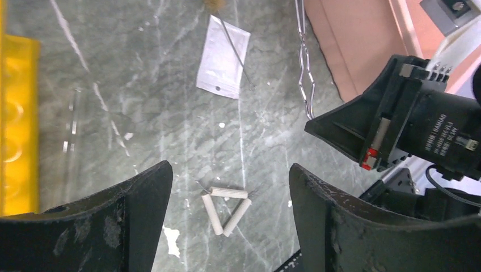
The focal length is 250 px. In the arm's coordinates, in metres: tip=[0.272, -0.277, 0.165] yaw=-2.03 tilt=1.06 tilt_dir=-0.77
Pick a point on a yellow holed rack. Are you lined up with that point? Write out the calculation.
Yellow holed rack: at (19, 48)
Going straight down, the gripper lands at: (169, 162)
Error right in the image ≈ -0.139 m
Error up in the image ≈ 0.098 m
Image right, in the arm's axes = (cos(yaw), sin(yaw)) = (cos(-2.03), sin(-2.03)) = (-0.443, -0.896)
Image up, in the arm's axes = (-sin(yaw), cos(yaw)) = (0.896, -0.443)
Move = error right × image right + error up × image up = -0.139 × (-0.443, -0.896) + 0.098 × (0.896, -0.443) = (0.149, 0.081) m
Target = tip + move = (0.272, -0.277) + (0.149, 0.081) = (0.421, -0.196) m
Distance to move = √(0.149² + 0.081²) = 0.170 m
Lined up (within 0.02 m)? 0.170 ≥ 0.02, so no
